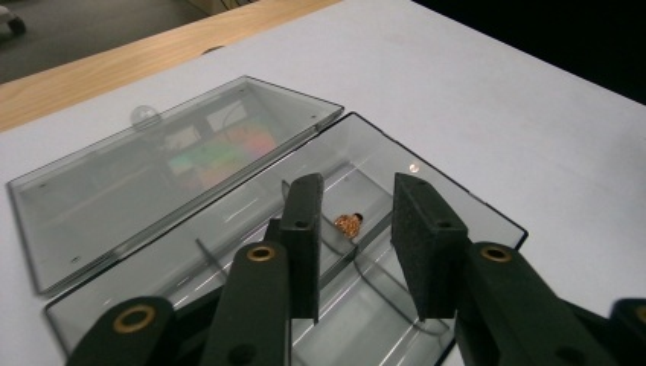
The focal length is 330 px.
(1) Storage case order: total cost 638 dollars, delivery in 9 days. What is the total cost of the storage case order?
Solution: The total cost of the order is 638 dollars.
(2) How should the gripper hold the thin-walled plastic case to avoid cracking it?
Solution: Gently, with light pressure
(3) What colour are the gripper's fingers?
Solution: Black
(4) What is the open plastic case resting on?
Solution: A white tabletop
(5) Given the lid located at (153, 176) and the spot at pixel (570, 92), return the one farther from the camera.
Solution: The spot at pixel (570, 92).
